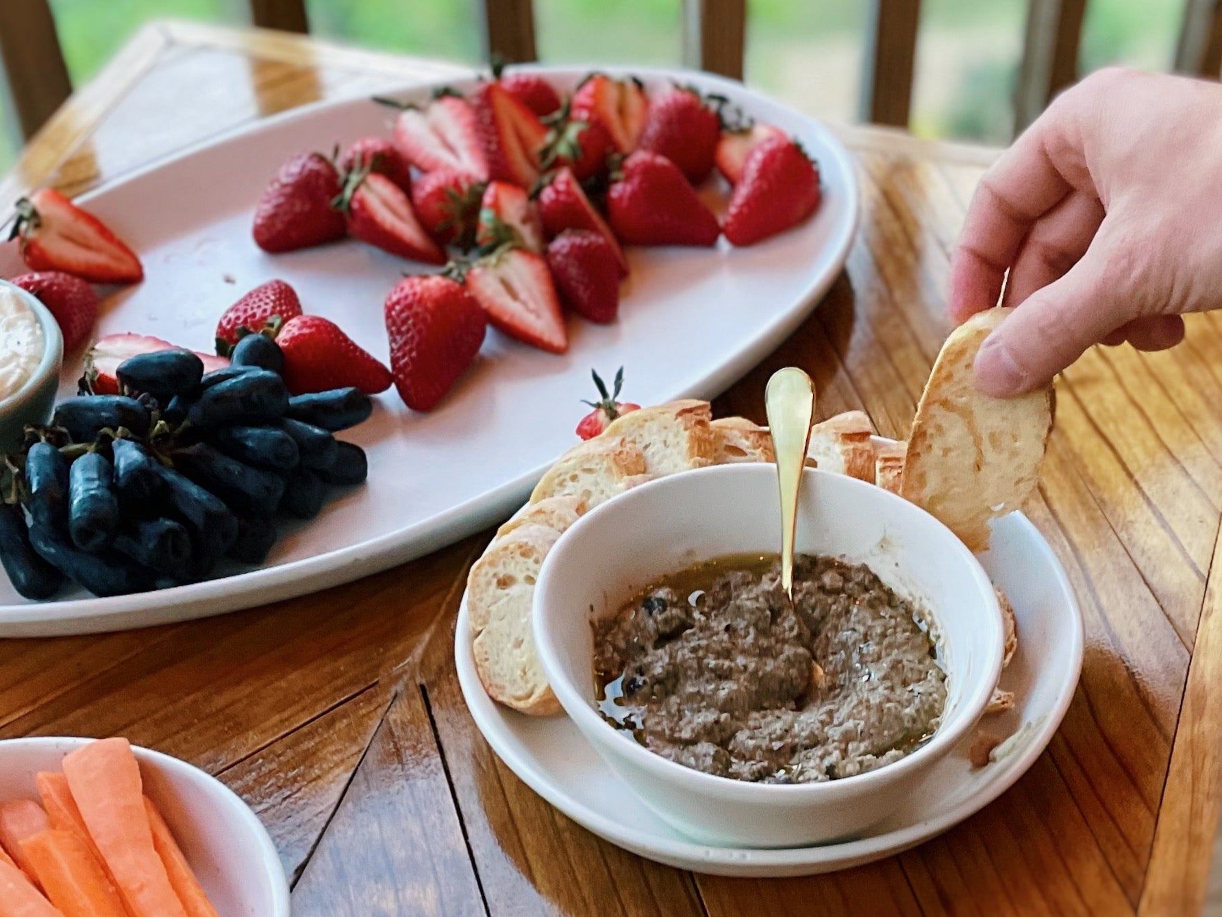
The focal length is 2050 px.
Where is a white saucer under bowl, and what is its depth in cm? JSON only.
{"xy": [929, 801], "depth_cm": 56.5}
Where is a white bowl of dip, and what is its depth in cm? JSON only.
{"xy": [751, 528], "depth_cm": 59.8}
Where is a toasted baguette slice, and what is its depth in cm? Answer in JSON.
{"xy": [972, 441], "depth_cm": 61.4}
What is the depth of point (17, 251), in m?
0.754
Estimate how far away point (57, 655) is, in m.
0.621
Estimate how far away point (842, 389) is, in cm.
73.9
